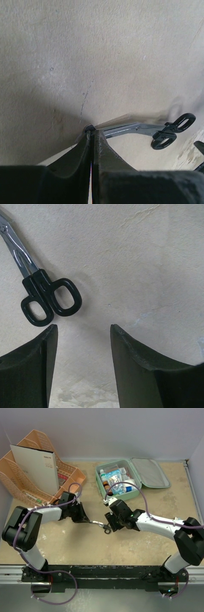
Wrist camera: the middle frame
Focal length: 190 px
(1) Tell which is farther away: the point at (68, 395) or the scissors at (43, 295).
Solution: the point at (68, 395)
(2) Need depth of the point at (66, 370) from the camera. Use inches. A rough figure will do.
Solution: 8 inches
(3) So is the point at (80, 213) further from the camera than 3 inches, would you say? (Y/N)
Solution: Y
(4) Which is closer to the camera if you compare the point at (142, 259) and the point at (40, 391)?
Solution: the point at (40, 391)
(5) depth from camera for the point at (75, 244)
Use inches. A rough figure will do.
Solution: 7 inches
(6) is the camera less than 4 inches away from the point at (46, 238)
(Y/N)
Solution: N
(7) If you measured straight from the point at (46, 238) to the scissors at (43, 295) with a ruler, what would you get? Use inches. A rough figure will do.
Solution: 2 inches
